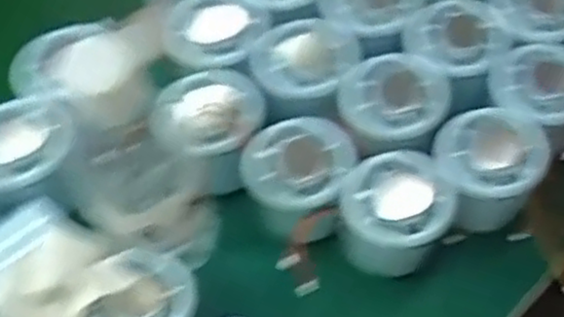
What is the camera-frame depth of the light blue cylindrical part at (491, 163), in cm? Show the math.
Edge pixels: (490, 107), (490, 233)
Actual span parallel to the image plane ≈ 7.4 cm
Apparent span = 233 - 107 = 126 px
Focal length ≈ 750 px
Distance from the camera = focal length × actual span / apparent span = 750 × 7.4 / 126 = 44.0 cm
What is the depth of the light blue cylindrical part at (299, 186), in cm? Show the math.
Edge pixels: (312, 117), (312, 239)
Actual span parallel to the image plane ≈ 7.2 cm
Apparent span = 239 - 117 = 122 px
Distance from the camera = focal length × actual span / apparent span = 750 × 7.2 / 122 = 44.3 cm
